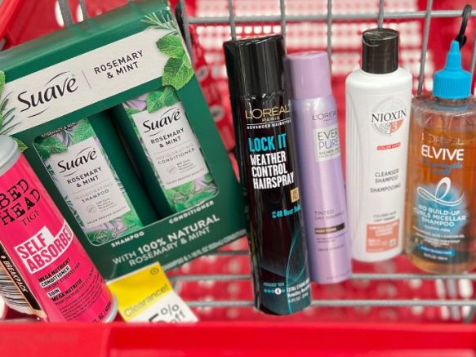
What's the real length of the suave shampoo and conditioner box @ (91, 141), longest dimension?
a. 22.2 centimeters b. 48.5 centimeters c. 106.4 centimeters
a
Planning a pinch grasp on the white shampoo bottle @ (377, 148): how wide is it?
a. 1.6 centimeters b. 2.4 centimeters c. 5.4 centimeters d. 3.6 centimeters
c
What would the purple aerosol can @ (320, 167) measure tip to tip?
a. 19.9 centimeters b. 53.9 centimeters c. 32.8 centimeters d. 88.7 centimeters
a
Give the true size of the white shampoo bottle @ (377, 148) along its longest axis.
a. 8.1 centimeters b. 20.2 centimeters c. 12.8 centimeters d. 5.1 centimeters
b
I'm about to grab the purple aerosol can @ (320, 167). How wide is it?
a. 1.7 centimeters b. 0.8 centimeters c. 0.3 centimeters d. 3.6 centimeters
d
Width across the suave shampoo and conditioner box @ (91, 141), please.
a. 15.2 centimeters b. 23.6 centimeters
a
